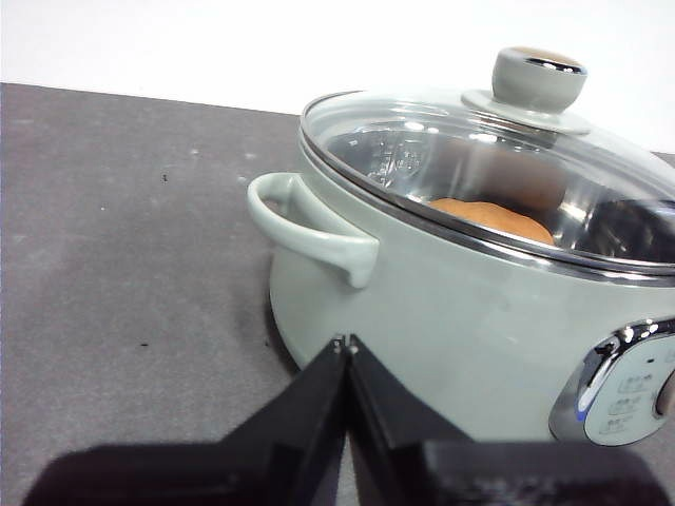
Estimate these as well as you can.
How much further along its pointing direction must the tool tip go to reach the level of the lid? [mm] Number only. 219
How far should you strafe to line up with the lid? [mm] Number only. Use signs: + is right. 169
